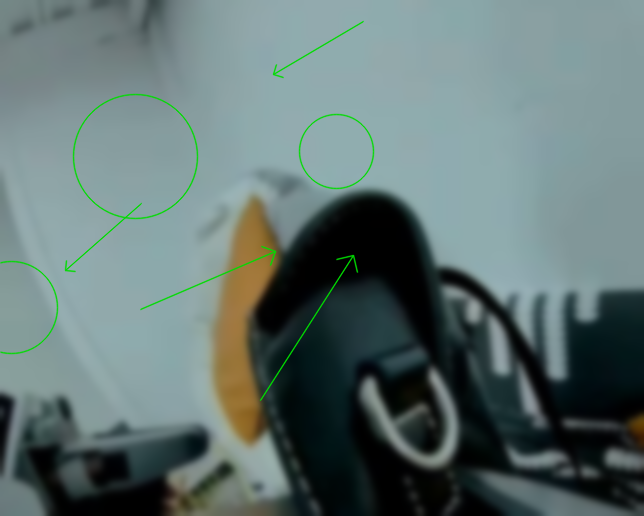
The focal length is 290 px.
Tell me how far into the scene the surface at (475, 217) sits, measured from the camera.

54.7 centimetres.

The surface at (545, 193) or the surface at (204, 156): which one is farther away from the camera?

the surface at (204, 156)

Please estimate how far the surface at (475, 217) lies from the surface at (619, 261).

About 29.5 centimetres apart.

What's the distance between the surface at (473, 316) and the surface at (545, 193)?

Around 30.9 centimetres, point to point.

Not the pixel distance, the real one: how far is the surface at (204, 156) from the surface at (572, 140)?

131.1 centimetres

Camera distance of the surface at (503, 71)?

The surface at (503, 71) sits about 41.3 centimetres away.

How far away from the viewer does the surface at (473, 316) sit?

About 58.4 centimetres.

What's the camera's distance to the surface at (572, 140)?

Depth: 35.7 centimetres.

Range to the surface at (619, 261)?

Looks like 33.7 centimetres.

